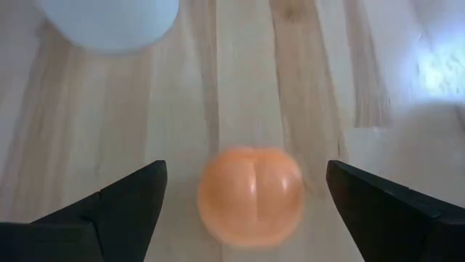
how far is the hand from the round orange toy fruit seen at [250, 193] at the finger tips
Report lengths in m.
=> It's 0.010 m.
